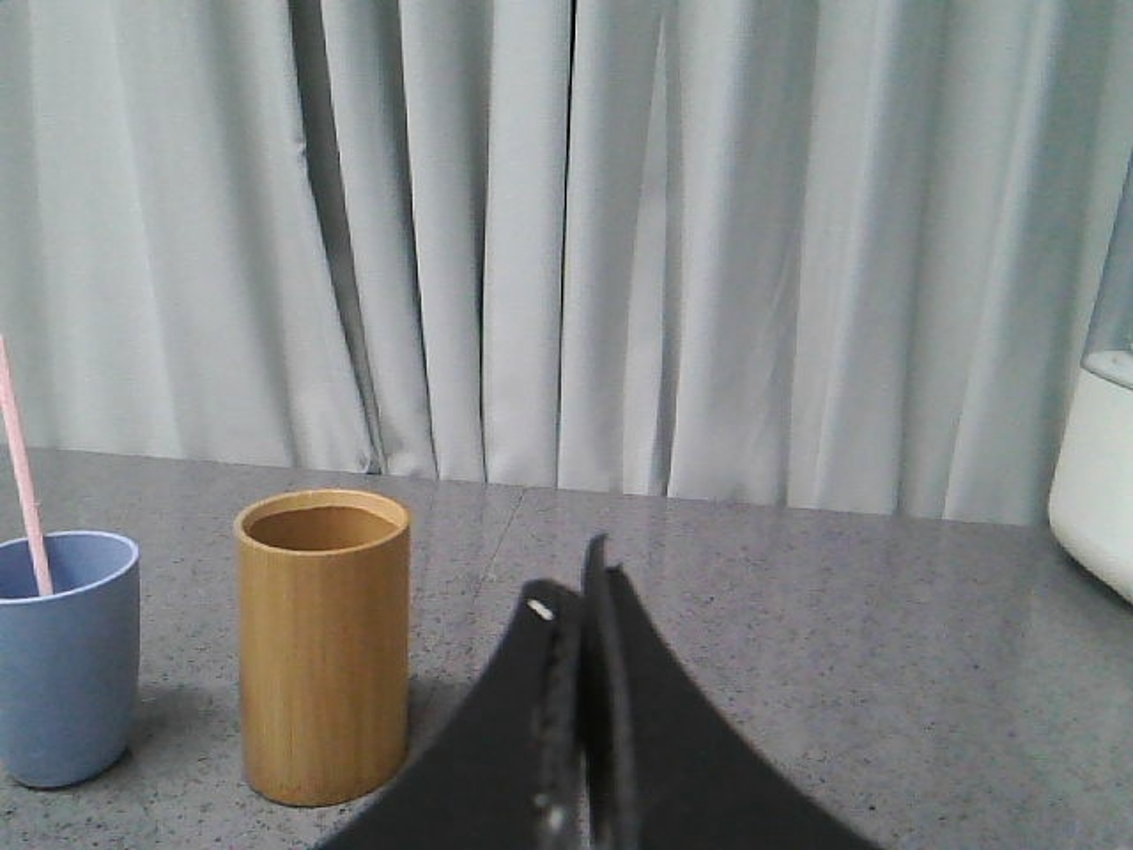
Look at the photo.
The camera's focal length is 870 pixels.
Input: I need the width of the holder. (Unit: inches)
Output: 3.1 in
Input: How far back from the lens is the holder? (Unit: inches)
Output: 15.5 in
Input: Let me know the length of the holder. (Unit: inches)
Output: 6.0 in
